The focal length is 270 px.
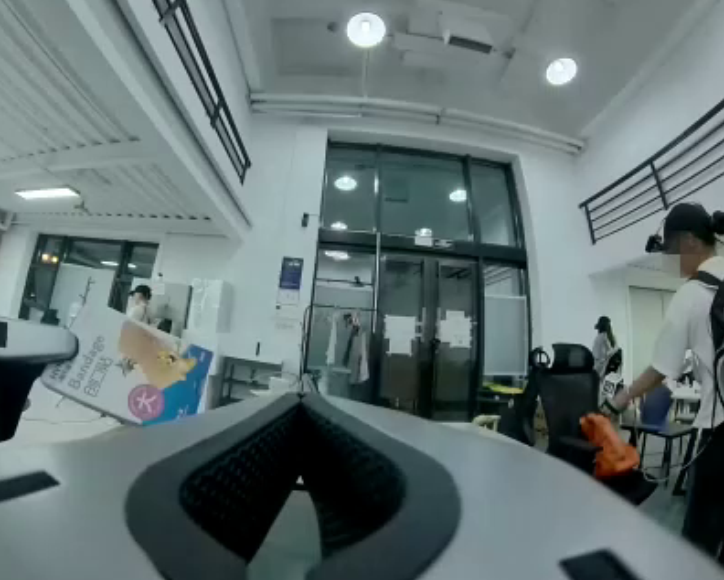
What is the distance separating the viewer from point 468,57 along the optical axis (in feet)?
10.227

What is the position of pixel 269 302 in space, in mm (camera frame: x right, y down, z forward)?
(-1163, 175, 3381)

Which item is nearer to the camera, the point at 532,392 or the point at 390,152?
the point at 532,392

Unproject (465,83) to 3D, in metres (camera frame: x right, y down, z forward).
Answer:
(1.966, -3.535, 4.111)

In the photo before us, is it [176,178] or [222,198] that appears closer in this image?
[176,178]

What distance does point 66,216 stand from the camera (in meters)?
3.087

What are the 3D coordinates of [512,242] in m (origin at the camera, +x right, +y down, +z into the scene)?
(2.486, -0.732, 4.372)

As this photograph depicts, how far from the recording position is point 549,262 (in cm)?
395.6

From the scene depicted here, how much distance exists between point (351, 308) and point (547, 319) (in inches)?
111.02

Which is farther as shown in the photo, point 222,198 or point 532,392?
point 222,198

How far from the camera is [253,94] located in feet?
11.243

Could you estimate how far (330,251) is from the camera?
389.9 centimetres

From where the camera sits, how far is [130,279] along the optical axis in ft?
11.186

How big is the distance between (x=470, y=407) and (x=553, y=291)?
2033 millimetres

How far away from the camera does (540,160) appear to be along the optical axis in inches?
170.50

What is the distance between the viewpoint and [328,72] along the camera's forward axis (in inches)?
157.48

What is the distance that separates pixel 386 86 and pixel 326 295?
12.141 feet

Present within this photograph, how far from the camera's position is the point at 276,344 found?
3302mm

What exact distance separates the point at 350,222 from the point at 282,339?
1.946 metres

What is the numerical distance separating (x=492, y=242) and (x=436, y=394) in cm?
245.7

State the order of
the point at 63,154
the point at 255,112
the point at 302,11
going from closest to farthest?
1. the point at 63,154
2. the point at 302,11
3. the point at 255,112

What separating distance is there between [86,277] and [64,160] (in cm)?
275.5

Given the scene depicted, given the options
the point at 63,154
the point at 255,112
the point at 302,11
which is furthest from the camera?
the point at 255,112
